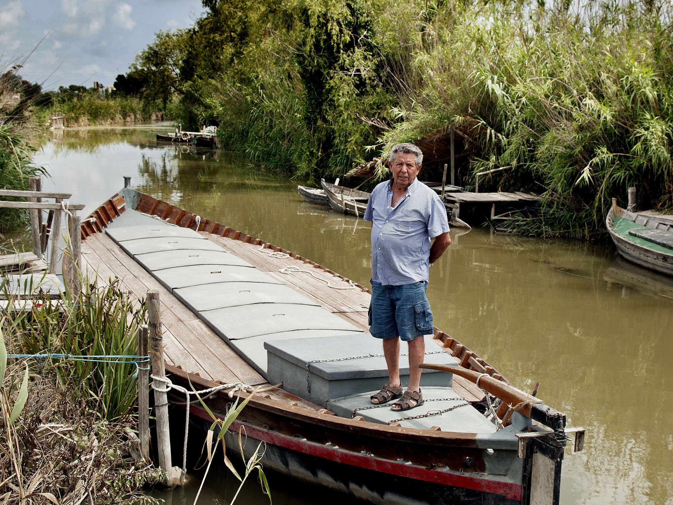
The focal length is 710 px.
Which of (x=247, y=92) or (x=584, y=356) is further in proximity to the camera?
(x=247, y=92)

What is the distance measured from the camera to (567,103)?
14.5 metres

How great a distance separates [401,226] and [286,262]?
16.7 ft

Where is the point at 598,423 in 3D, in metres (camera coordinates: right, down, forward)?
(2.26, 1.48, 5.94)

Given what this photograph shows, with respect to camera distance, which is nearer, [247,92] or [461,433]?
[461,433]

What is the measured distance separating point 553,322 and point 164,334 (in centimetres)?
519

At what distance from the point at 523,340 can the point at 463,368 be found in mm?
3815

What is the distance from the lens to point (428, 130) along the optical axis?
1853cm

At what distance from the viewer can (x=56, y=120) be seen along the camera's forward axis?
5624 centimetres

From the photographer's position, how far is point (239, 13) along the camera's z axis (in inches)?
1517

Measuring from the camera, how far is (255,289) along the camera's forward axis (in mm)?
6963

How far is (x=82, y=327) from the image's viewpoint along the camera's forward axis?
484 centimetres

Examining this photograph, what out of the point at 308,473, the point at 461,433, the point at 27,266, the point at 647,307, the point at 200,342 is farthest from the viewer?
the point at 647,307

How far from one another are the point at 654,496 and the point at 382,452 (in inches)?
84.6

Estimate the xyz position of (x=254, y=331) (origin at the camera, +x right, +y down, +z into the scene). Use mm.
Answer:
(-651, 634, 5779)

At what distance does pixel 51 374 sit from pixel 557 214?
12.8 m

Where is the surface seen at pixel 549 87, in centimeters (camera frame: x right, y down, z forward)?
(462, -357, 1491)

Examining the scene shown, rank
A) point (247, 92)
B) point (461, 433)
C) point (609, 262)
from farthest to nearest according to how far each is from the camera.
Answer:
point (247, 92) > point (609, 262) > point (461, 433)

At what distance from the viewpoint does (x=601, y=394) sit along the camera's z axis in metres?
6.60

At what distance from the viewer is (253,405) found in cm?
462

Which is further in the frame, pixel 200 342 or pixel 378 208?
pixel 200 342

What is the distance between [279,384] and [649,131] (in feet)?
35.2

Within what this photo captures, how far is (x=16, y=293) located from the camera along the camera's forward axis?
548 centimetres
